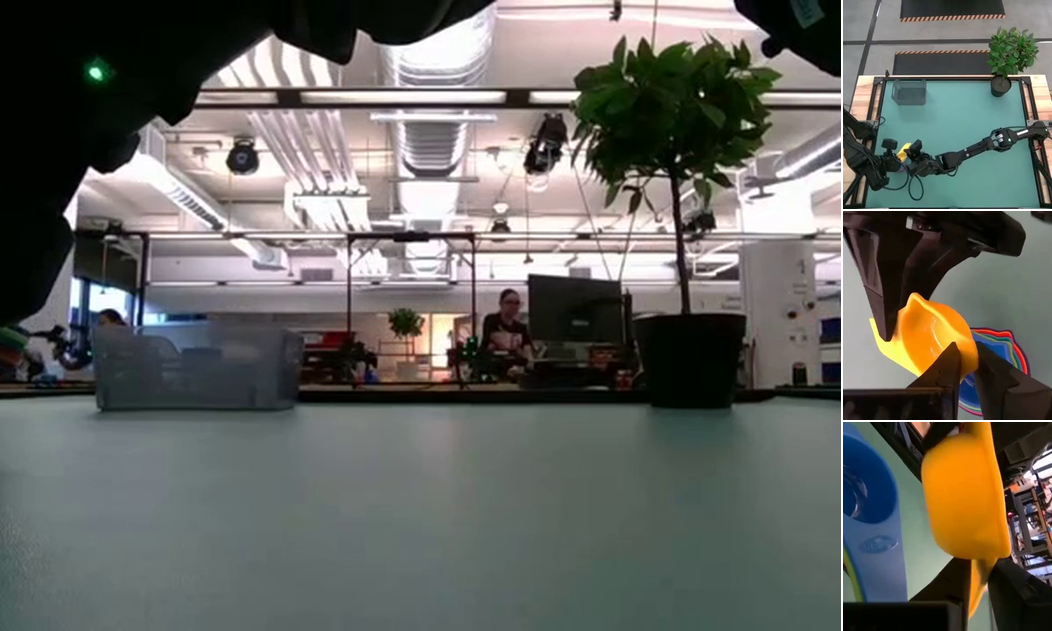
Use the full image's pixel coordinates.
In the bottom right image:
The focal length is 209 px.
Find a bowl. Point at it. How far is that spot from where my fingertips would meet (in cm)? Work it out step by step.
Where the fingertips would meet: at (983, 558), depth ≈ 10.9 cm
Bowl: at (967, 493), depth ≈ 6.9 cm
Forward = object depth − fingertip depth = 6.9 − 10.9 = -4.0 cm
Right of the fingertips ≈ -0.9 cm
Down from the fingertips ≈ -2.8 cm
Distance = √(forward² + right² + down²) = √((-4.0)² + (-0.9)² + (-2.8)²) = 5.0 cm
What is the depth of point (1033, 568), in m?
3.281
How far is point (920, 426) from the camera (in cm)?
30.8
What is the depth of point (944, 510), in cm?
7.2
